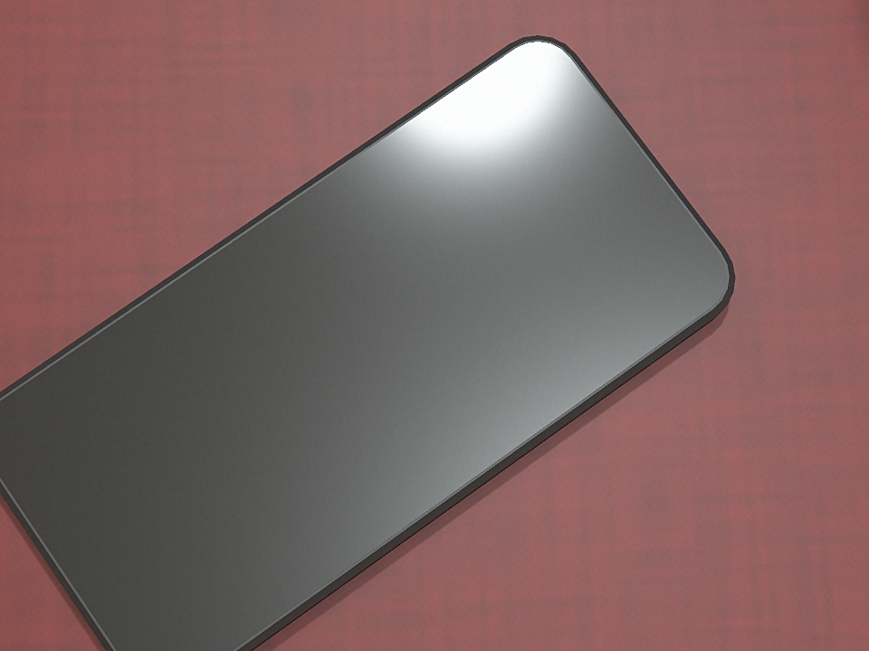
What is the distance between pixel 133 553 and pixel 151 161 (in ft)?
0.271

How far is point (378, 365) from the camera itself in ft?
1.115

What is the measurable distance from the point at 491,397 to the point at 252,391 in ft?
0.157

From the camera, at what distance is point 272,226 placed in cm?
34.5

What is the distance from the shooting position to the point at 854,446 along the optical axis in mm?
346

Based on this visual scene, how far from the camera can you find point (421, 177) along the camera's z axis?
34.7 centimetres

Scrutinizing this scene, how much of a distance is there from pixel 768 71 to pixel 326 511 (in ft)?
0.433

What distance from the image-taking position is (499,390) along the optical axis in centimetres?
33.9

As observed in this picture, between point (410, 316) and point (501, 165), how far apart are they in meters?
0.037

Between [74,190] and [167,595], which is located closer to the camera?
[167,595]

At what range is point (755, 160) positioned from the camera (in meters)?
0.357

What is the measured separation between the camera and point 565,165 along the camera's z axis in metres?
0.348

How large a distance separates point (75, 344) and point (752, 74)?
152mm

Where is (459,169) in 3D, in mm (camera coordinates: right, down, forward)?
(5, -32, 347)

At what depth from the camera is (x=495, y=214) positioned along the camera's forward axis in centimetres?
34.6

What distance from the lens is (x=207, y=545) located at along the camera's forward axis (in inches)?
13.12

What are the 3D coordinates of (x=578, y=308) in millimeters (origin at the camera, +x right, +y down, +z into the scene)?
(29, -3, 342)

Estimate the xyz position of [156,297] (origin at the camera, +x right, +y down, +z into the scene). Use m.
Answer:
(-0.056, -0.006, 0.342)

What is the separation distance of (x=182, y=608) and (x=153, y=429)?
36 mm
